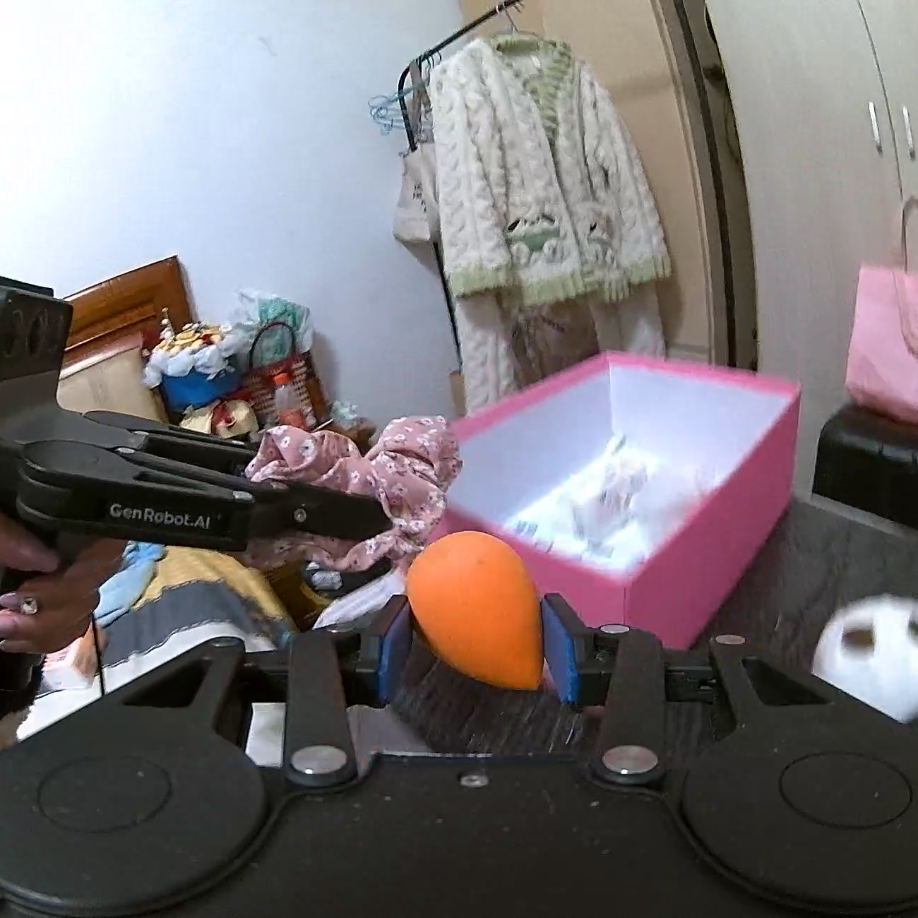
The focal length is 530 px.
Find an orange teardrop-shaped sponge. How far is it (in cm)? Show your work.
Pixel: (471, 591)
Edges: (445, 537), (514, 688)
Size in pixels = sqrt((514 - 445)^2 + (688 - 537)^2) = 166 px
Physical size ≈ 4.4 cm
Distance from the camera = focal length * physical size / size in pixels = 530 * 4.4 / 166 = 14.0 cm
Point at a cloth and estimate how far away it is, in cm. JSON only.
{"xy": [545, 199], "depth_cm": 97.4}
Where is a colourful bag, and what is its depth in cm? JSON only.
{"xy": [902, 332], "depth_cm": 68.1}
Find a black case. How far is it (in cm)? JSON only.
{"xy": [914, 476], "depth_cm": 67.4}
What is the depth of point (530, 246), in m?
1.00
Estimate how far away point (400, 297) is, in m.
1.58
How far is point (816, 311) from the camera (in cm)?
88.2
